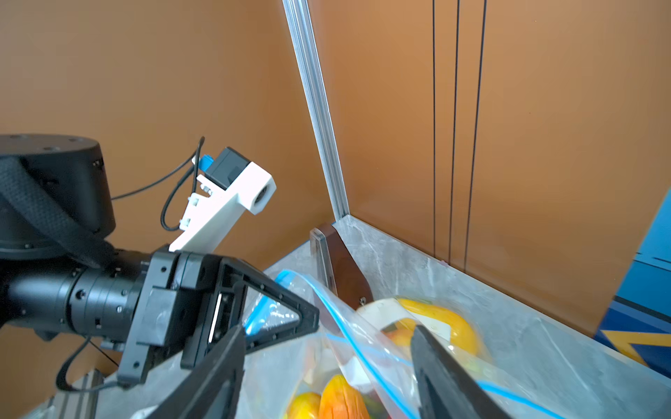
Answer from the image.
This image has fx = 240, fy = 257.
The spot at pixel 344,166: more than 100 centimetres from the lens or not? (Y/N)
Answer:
N.
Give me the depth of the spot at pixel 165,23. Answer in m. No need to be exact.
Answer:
Around 0.45 metres.
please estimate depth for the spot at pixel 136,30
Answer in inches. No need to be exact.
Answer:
Around 17 inches.
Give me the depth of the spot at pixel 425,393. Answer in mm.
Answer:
Around 84 millimetres.
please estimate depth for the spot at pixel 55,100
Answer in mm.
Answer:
Around 397 millimetres.
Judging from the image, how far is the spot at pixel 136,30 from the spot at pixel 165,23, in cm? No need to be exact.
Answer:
Around 5 centimetres.
